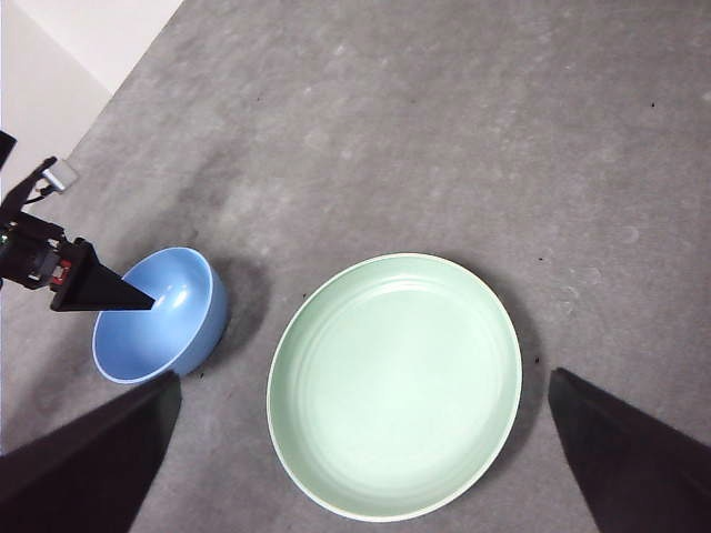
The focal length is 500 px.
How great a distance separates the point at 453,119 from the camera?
499 millimetres

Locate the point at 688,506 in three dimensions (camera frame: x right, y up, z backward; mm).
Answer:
(50, -37, -77)

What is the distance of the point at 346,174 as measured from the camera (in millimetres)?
522

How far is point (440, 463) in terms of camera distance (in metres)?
0.34

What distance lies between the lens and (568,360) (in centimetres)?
34.8

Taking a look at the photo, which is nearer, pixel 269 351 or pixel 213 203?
pixel 269 351

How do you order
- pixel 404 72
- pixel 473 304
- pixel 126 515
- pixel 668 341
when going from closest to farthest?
1. pixel 126 515
2. pixel 668 341
3. pixel 473 304
4. pixel 404 72

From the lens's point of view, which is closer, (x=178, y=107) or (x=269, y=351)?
(x=269, y=351)

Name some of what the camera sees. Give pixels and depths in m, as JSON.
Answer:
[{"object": "plate", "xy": [394, 383], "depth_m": 0.384}, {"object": "bowl", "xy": [161, 314], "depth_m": 0.507}]

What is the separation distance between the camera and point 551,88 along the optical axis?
0.47 metres

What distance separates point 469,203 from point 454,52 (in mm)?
204

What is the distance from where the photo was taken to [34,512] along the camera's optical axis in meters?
0.08

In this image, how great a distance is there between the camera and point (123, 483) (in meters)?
0.10

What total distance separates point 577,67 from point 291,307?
34.7 cm

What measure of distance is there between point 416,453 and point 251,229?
0.982ft

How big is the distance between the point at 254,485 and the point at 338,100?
1.368ft

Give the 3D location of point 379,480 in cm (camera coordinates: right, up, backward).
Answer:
(1.0, -15.1, -35.2)

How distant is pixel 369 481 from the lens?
0.35 meters
